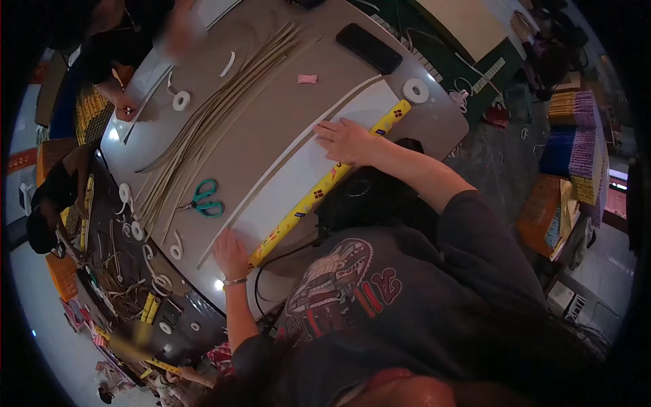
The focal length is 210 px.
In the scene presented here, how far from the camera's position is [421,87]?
423mm

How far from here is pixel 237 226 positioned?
1.652 ft

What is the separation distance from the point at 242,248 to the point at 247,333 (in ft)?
0.713

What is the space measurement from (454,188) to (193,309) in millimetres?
857

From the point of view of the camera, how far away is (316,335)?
0.700 ft

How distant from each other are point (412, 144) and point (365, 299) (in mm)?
377

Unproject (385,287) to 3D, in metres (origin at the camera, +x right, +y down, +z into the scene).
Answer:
(0.064, 0.089, 0.202)

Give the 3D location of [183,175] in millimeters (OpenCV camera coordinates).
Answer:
(-390, -78, 475)

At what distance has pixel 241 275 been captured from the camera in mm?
481

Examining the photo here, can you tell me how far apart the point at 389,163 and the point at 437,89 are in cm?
30.2

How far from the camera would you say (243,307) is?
16.32 inches

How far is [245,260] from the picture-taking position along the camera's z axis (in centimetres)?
49.1

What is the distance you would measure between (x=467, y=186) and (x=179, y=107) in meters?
0.681

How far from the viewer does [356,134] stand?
378 mm

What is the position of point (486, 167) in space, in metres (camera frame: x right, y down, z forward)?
(1.158, -0.261, 1.153)

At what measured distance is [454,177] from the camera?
0.290 meters

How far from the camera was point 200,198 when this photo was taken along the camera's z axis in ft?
1.581

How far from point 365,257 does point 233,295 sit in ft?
1.132
